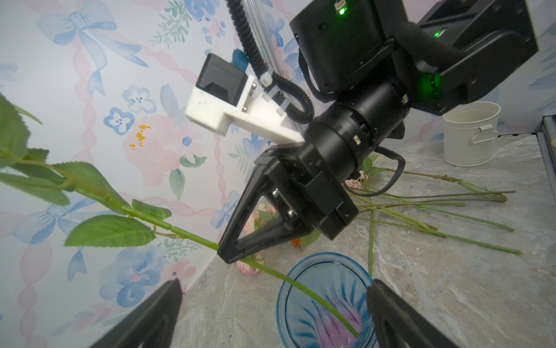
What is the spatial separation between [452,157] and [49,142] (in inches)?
36.95

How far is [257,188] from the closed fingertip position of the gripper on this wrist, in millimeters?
75

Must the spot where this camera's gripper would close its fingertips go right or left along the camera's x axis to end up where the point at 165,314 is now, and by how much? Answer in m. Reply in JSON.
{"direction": "left", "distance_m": 0.044}

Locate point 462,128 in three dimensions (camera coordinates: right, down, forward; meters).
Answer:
(0.431, -0.106, 0.443)

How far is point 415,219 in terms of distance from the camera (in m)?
0.44

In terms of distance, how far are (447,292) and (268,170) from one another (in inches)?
15.27

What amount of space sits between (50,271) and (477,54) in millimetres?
732

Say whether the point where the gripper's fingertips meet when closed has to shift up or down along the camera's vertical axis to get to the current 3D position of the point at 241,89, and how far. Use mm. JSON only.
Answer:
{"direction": "up", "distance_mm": 111}

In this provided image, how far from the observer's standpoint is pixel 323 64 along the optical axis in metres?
0.15

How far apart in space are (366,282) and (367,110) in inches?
5.87

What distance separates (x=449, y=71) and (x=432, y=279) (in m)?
0.35

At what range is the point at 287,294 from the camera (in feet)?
0.71

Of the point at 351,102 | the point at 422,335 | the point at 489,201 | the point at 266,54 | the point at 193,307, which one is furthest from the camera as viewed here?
the point at 266,54

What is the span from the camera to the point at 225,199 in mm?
710

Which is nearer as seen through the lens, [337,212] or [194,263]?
[337,212]

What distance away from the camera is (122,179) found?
50.1 cm

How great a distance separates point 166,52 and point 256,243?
2.070 ft

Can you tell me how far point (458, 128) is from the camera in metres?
0.45

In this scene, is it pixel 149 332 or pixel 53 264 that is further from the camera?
pixel 53 264

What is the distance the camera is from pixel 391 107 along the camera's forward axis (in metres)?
0.17

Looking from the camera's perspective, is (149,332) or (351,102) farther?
(351,102)

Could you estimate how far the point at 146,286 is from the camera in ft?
1.78

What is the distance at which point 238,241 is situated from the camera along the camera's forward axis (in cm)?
17.7

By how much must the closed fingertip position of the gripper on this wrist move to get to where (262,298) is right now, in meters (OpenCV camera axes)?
(-0.025, 0.217, 0.371)

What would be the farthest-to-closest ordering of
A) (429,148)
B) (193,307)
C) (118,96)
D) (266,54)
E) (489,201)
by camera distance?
(266,54) → (429,148) → (193,307) → (118,96) → (489,201)

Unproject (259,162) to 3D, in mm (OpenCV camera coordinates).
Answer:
(-13, -14, 181)

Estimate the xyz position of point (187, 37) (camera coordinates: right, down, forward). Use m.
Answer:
(-0.266, -0.407, 0.603)
